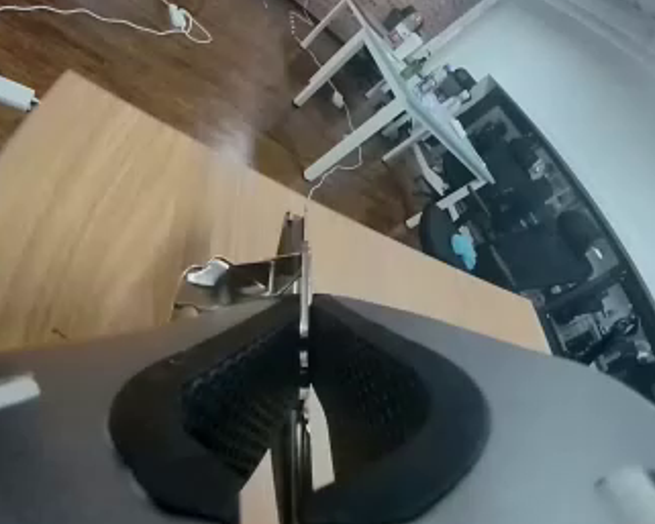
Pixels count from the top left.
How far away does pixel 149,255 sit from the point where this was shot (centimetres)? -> Its depth is about 14.6 cm.
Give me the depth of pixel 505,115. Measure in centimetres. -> Approximately 267.1 cm.
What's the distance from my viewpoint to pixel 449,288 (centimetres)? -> The camera is 41.1 cm from pixel 449,288.
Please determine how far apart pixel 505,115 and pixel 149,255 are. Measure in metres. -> 3.483 m or so.
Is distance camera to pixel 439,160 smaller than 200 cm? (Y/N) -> N.
